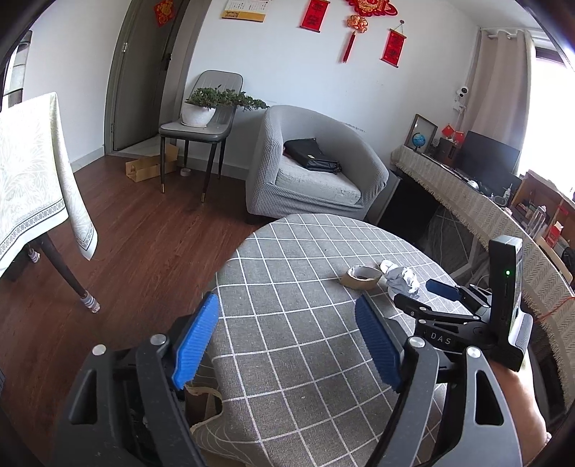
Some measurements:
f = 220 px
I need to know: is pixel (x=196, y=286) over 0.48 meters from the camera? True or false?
True
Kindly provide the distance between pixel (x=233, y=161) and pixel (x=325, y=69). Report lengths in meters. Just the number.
0.974
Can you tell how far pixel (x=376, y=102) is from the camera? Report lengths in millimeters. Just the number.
1311
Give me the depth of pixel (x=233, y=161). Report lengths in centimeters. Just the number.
158.6
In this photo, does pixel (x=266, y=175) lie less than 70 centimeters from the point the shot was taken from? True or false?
False
